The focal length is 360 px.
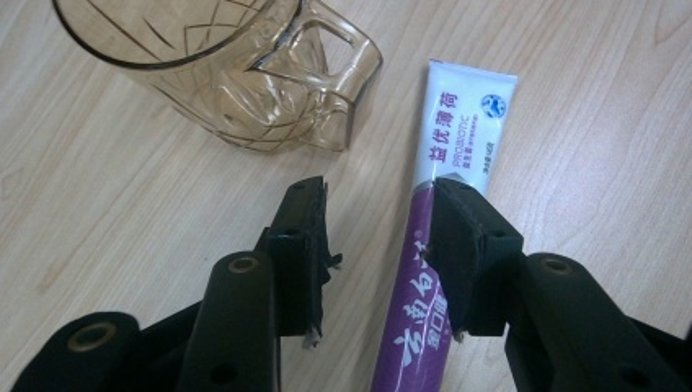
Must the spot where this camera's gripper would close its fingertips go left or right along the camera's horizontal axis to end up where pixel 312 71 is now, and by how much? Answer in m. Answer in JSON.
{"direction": "left", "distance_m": 0.020}

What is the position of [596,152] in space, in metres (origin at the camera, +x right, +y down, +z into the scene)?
(0.127, -0.022, 0.179)

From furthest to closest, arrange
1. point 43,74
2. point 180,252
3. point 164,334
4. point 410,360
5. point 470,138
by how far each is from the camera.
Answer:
point 43,74 > point 180,252 > point 470,138 > point 410,360 > point 164,334

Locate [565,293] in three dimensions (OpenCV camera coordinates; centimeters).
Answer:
(3.9, 1.7, 6.2)

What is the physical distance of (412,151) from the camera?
0.621ft

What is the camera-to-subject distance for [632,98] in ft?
0.596

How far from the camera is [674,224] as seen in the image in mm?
170

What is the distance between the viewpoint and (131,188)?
8.01 inches

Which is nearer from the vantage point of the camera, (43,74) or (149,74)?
(149,74)

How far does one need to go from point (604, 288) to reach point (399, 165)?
11.5cm

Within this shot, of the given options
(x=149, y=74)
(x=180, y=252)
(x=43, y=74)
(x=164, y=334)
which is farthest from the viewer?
(x=43, y=74)

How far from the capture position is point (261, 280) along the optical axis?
67 mm

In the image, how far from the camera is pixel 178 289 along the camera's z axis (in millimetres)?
191

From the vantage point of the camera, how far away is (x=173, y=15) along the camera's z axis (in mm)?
161

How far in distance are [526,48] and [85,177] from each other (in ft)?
0.860

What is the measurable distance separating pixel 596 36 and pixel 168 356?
238 millimetres

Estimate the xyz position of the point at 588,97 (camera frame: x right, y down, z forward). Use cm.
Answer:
(12.7, -5.2, 18.4)

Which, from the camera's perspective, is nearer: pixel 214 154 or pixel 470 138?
pixel 470 138

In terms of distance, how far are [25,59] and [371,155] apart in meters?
0.231

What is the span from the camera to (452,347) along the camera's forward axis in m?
0.171

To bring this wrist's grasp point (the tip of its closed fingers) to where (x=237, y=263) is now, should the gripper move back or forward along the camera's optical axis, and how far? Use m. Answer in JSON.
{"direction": "back", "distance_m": 0.041}

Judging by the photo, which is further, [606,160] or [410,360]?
[606,160]

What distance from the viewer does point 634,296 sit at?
16.6 cm

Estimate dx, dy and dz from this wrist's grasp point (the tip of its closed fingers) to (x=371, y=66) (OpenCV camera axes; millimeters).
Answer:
(-1, -49, 1)

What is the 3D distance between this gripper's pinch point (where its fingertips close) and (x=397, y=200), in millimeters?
75

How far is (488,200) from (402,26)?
0.357 ft

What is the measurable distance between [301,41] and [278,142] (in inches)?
2.83
